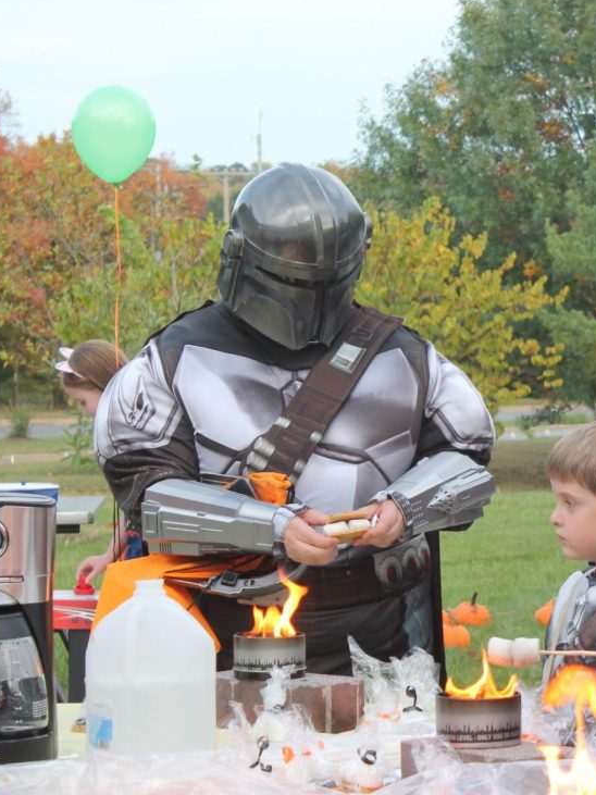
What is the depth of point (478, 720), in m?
1.99
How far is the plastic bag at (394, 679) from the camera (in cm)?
265.8
